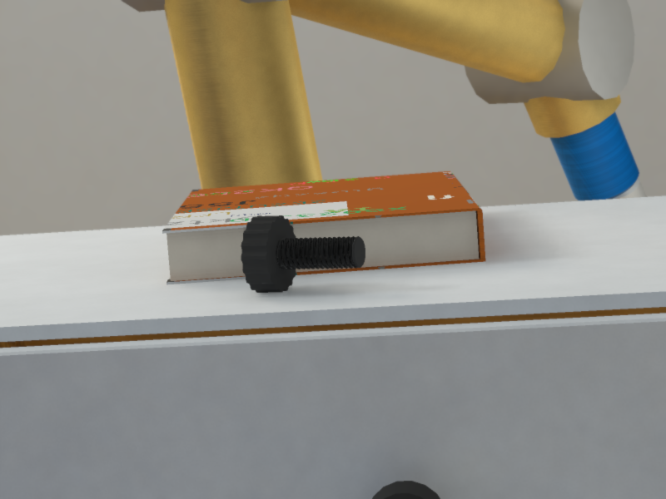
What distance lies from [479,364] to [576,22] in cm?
93.1

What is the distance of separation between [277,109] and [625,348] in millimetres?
578

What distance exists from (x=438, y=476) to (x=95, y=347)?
0.418ft

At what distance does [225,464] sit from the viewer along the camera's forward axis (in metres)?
0.689

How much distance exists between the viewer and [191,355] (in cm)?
68.6

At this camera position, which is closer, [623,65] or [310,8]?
[310,8]

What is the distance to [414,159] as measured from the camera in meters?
4.596

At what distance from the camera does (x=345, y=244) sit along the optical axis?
2.380 ft

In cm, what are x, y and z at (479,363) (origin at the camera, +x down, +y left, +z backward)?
(3.9, -5.0, -67.4)

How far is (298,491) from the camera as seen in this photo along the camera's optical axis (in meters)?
0.687

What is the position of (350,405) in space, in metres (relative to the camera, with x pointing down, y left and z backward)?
(0.054, -0.006, -0.681)

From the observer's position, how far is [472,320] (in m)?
0.994

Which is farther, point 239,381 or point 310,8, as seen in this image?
point 310,8

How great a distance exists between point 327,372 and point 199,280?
0.122 m

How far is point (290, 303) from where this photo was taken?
0.710 metres

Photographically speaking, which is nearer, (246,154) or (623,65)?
(246,154)

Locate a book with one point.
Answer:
(330, 208)

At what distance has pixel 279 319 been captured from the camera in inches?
27.26
